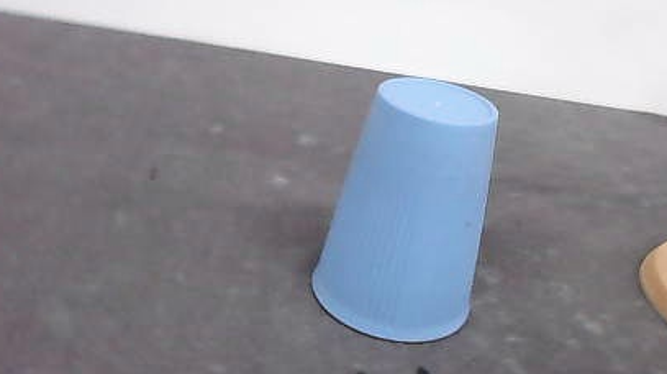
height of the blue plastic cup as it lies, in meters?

Its top is 0.115 metres up.

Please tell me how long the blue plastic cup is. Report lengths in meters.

Roughly 0.123 metres.

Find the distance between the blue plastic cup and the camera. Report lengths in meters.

Close to 0.338 metres.

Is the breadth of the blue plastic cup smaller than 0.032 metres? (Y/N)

N

